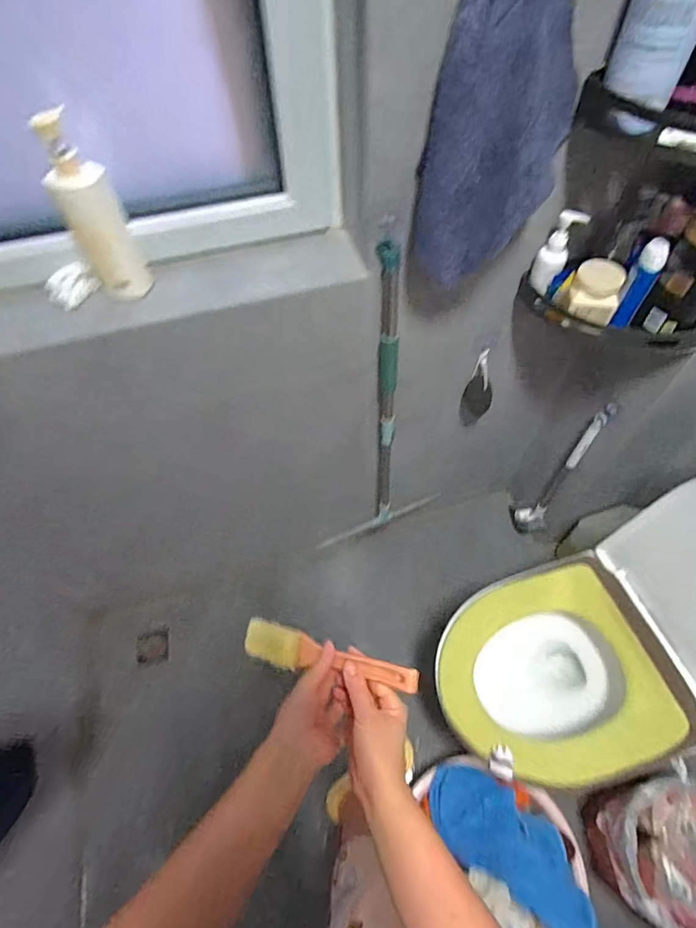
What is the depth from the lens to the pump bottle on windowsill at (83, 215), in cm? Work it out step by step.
Opposite edges: (39, 112), (139, 299)
Physical span across the view: about 27.6 cm
Span in the image = sqrt((139 - 39)^2 + (299 - 112)^2) = 212 px
Focal length: about 460 px
Depth = focal length * physical span / span in the image = 460 * 27.6 / 212 = 59.9 cm
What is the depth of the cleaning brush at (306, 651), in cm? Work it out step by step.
Opposite edges: (245, 635), (418, 692)
Physical span across the view: about 19.3 cm
Span in the image = sqrt((418 - 245)^2 + (692 - 635)^2) = 182 px
Depth = focal length * physical span / span in the image = 460 * 19.3 / 182 = 48.8 cm
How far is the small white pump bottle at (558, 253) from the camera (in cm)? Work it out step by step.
Opposite edges: (578, 211), (534, 291)
Physical span across the view: about 14.0 cm
Span in the image = sqrt((578 - 534)^2 + (291 - 211)^2) = 91 px
Depth = focal length * physical span / span in the image = 460 * 14.0 / 91 = 70.8 cm
